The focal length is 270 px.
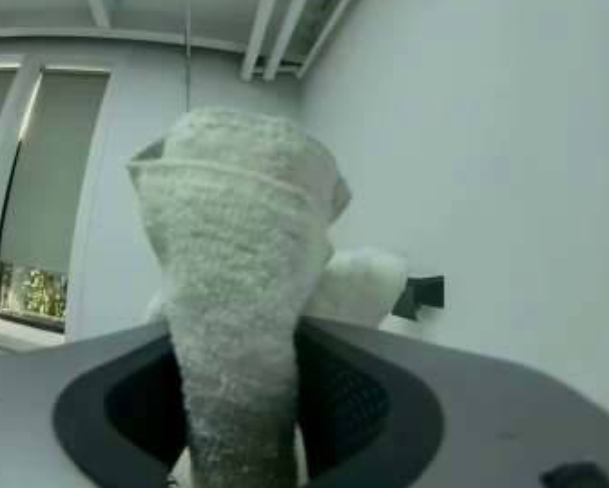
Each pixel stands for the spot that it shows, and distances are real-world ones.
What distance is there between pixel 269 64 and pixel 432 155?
1.494 meters

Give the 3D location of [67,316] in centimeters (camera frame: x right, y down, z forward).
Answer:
(-150.7, 58.4, 143.9)

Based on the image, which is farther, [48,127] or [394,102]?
[48,127]

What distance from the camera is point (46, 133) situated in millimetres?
1438

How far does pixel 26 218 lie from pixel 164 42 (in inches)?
74.13

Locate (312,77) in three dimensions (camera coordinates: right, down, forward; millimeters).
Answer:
(105, -1235, 1823)

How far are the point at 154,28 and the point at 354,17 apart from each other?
152.5 cm

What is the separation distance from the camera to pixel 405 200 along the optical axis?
1062 mm

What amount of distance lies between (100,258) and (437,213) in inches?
75.08

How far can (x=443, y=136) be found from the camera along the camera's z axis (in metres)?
0.863

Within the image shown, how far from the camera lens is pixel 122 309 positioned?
159.0 cm

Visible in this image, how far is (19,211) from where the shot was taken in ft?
4.569

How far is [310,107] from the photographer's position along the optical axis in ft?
6.166

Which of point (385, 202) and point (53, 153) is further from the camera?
point (53, 153)

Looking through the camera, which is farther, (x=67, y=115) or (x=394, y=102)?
(x=67, y=115)

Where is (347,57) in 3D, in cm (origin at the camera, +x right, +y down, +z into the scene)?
(29.5, -105.9, 137.0)

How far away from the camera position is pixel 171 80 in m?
1.734

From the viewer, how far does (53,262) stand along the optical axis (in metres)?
1.505

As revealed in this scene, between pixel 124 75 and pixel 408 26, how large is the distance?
2072mm

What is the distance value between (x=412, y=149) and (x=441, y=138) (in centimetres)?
14.6

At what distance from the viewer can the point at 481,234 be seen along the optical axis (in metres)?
0.766
